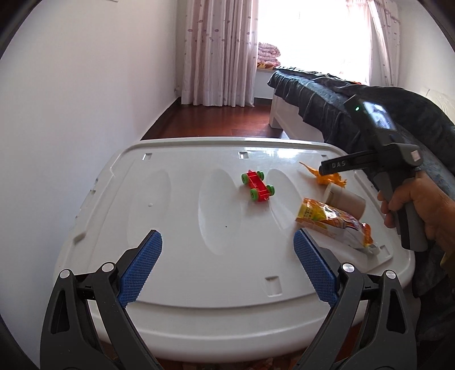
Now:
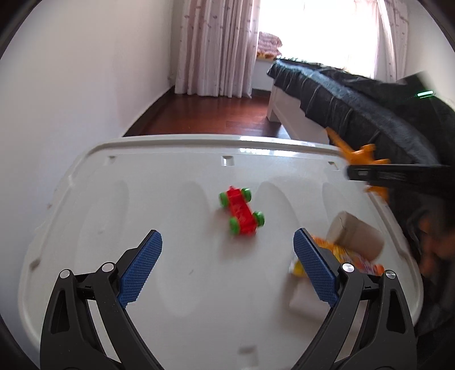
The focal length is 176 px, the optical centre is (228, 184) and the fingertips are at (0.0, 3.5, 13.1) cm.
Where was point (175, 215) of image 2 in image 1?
[209, 191]
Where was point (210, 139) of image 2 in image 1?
[228, 140]
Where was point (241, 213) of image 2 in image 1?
[258, 187]
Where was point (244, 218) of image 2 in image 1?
[260, 190]
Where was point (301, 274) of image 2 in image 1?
[303, 221]
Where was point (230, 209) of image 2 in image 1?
[250, 185]
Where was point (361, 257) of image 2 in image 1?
[347, 213]
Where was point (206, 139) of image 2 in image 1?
[224, 140]
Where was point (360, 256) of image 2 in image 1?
[346, 213]
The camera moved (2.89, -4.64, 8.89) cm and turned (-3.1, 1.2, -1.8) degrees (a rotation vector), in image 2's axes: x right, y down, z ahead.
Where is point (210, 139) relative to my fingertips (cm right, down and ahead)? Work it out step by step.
Same point in image 1: (228, 140)
Lens distortion: small
Without the rotation = (228, 140) rotated by (3.1, -1.2, 1.8) degrees = (226, 130)
Parallax in x = 226 - 210 = 16 px
Pixels from centre = 226 - 228 = -2 px
Depth = (focal length × move right - pixels from centre × move ahead) / parallax = (176 × 2.89 - (-2) × 8.89) / 16 = (508.64 - (-17.78)) / 16 = 526.42 / 16 = 32.9 cm
Right of the camera ≈ -3.5 cm
Down from the camera ≈ -8.7 cm
Offset = (right, down, depth) - fingertips = (-3.5, -8.7, 32.9) - (0.0, 3.5, 13.1) = (-3.5, -12.2, 19.8) cm
Between the fingers? no
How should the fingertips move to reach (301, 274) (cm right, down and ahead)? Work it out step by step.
Same point in image 1: (303, 221)
Lens distortion: too large to triangulate
Depth ≈ 14.6 cm
Right of the camera ≈ 7.2 cm
Down from the camera ≈ 8.9 cm
Offset = (right, down, depth) - fingertips = (7.2, 8.9, 14.6) - (0.0, 3.5, 13.1) = (7.2, 5.4, 1.5) cm
Between the fingers? no
